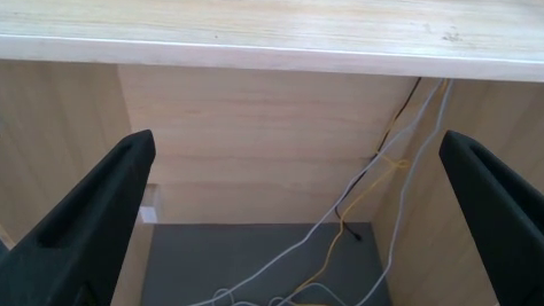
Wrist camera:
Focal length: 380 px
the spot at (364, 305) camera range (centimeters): 107
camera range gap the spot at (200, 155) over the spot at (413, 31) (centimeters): 64
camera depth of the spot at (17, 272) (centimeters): 7
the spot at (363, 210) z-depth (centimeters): 118
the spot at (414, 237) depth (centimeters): 97
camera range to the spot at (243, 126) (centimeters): 91
